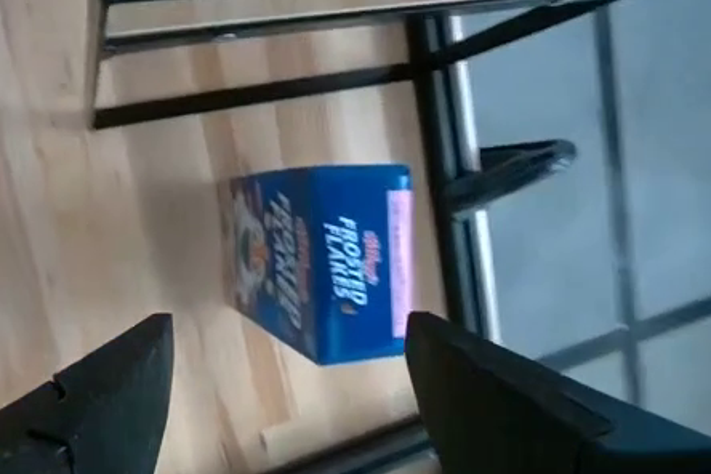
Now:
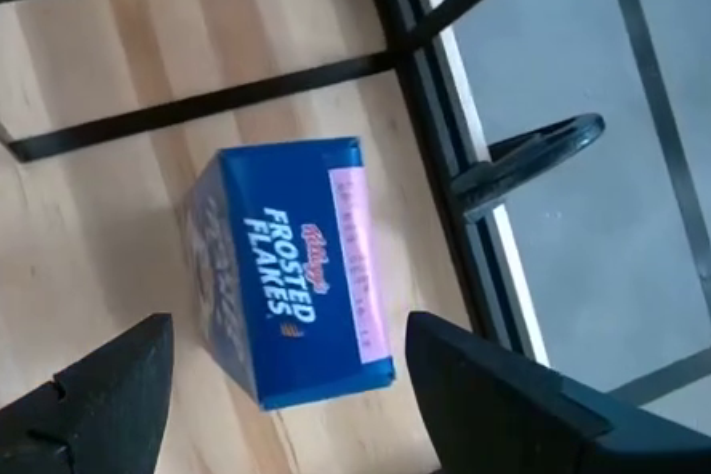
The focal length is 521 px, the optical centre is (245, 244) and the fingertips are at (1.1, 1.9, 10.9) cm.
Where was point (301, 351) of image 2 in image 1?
[354, 325]
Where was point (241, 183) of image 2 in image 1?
[322, 194]
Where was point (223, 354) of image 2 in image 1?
[267, 317]
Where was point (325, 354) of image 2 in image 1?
[370, 329]
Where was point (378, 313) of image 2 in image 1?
[408, 301]
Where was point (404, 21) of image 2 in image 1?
[428, 44]
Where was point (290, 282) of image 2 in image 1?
[352, 274]
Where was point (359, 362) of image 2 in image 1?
[391, 337]
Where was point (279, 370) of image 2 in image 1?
[336, 339]
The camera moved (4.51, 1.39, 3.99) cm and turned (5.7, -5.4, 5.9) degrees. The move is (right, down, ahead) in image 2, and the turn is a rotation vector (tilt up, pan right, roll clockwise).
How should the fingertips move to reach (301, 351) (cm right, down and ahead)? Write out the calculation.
Same point in image 1: (354, 325)
Lens distortion: small
With the camera's turn undone = (354, 325) rotated by (-5.7, 5.4, -5.9) degrees = (420, 367)
Disparity in x = 420 − 301 = 119 px
Pixels from centre = 420 − 245 = 175 px
Depth = (focal length × move right − pixels from centre × move ahead) ÷ disparity = (521 × 4.51 − 175 × 3.99) ÷ 119 = (2349.71 − 698.25) ÷ 119 = 1651.46 ÷ 119 = 13.9 cm
Right of the camera = (x − centre x) × depth ÷ focal length = (301 − 245) × 13.9 ÷ 521 = 1.5 cm
Down from the camera = (y − centre y) × depth ÷ focal length = (351 − 244) × 13.9 ÷ 521 = 2.9 cm
From the fingertips = (right, down, depth) − fingertips = (1.5, 2.9, 13.9) − (1.1, 1.9, 10.9) = (0.4, 1.0, 3.0) cm
Between the fingers? no
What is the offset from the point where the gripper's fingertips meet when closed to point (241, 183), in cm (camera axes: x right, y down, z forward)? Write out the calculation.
Same point in image 1: (322, 194)
Lens distortion: small
With the camera's turn undone = (322, 194) rotated by (-5.7, 5.4, -5.9) degrees = (369, 235)
Disparity in x = 369 − 241 = 128 px
Pixels from centre = 369 − 245 = 124 px
Depth = (focal length × move right − pixels from centre × move ahead) ÷ disparity = (521 × 4.51 − 124 × 3.99) ÷ 128 = (2349.71 − 494.76) ÷ 128 = 1854.95 ÷ 128 = 14.5 cm
Right of the camera = (x − centre x) × depth ÷ focal length = (241 − 245) × 14.5 ÷ 521 = -0.1 cm
Down from the camera = (y − centre y) × depth ÷ focal length = (183 − 244) × 14.5 ÷ 521 = -1.7 cm
From the fingertips = (right, down, depth) − fingertips = (-0.1, -1.7, 14.5) − (1.1, 1.9, 10.9) = (-1.2, -3.6, 3.6) cm
Between the fingers? no
